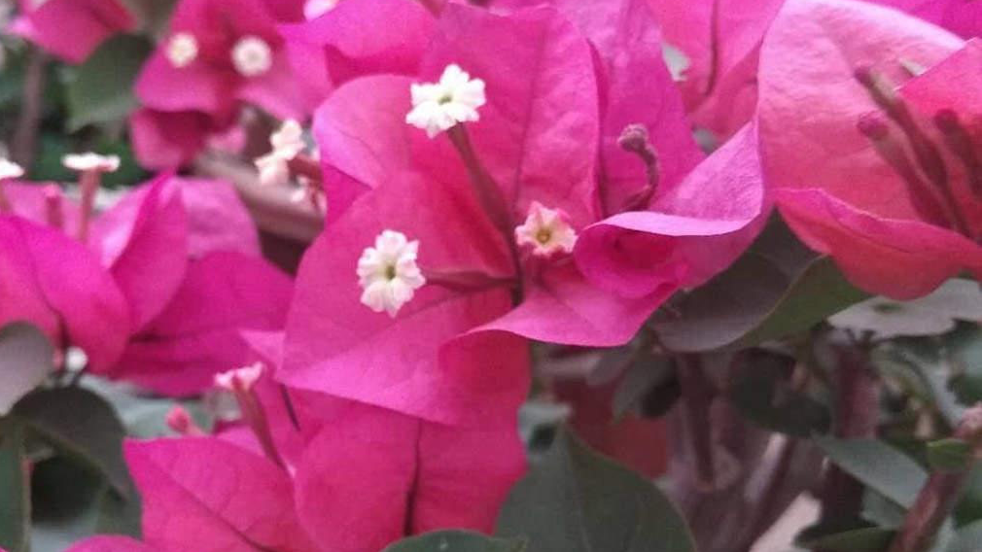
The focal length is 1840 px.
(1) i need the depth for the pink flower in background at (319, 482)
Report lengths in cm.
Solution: 30.4cm
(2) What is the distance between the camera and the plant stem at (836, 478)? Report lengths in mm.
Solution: 360mm
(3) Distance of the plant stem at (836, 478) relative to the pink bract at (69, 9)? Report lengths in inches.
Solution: 10.4in
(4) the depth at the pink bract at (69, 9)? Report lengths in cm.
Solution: 51.3cm
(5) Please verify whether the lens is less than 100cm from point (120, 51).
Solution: yes
